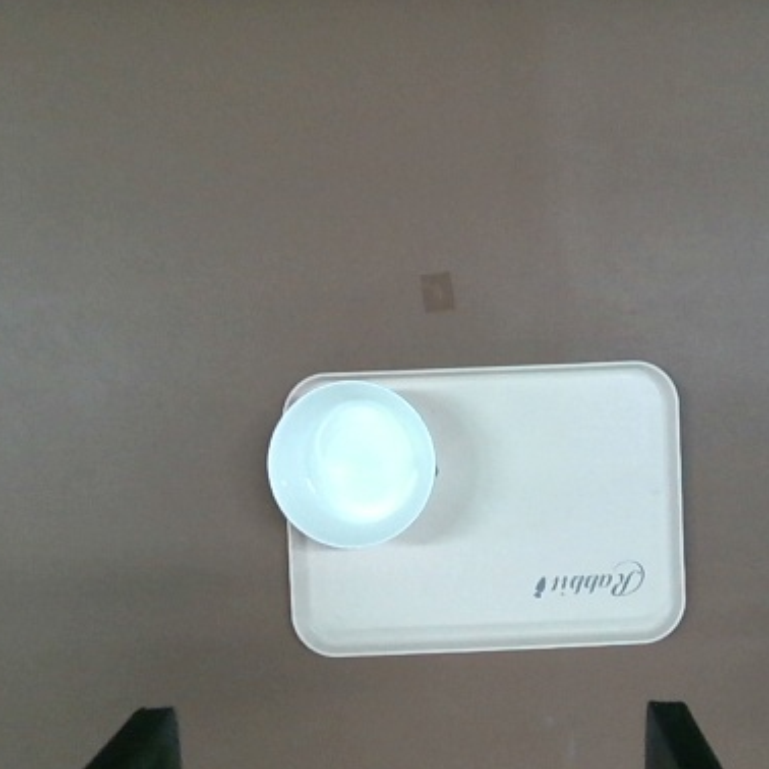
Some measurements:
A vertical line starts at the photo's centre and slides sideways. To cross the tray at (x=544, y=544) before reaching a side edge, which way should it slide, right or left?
Right.
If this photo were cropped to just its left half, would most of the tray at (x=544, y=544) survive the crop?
No.
